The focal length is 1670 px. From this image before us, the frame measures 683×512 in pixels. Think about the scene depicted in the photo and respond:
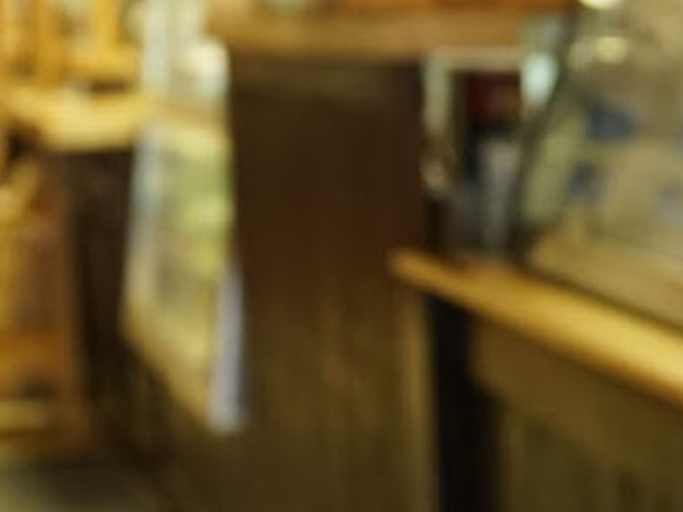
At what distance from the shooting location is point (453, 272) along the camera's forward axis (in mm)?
2040

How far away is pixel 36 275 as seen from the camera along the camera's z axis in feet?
16.1

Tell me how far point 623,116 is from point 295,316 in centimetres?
94

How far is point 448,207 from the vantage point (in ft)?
6.87

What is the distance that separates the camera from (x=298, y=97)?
101 inches

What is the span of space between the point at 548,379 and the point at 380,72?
0.53 m

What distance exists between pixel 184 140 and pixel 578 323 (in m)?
2.21

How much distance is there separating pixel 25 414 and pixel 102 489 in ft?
2.01

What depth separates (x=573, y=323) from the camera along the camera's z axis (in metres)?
1.71

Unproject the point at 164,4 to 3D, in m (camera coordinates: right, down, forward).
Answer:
(-0.48, -0.70, 4.84)

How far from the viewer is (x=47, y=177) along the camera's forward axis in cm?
498

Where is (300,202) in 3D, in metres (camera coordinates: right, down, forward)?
(-0.06, -0.08, 2.64)

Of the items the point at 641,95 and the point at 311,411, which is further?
the point at 311,411

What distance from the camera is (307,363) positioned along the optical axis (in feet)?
8.82

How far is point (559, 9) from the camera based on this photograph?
2.30 m

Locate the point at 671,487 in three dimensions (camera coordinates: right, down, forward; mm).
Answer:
(310, 218, 1538)

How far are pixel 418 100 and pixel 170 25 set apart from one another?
277 centimetres

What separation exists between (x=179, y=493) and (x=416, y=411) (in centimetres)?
199

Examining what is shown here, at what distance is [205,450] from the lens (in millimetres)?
3633

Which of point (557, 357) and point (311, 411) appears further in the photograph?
point (311, 411)
